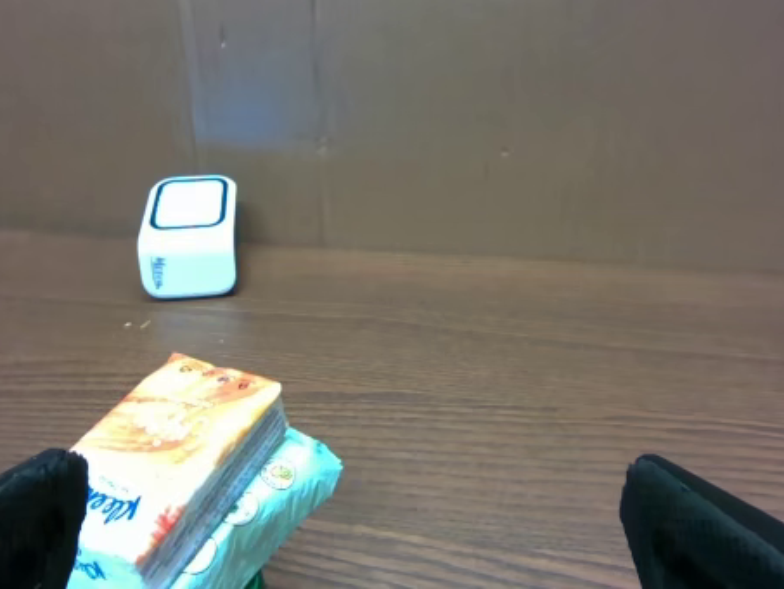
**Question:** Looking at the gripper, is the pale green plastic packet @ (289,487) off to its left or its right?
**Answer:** left

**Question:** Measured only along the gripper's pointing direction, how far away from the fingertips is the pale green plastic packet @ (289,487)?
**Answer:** 7.6 cm

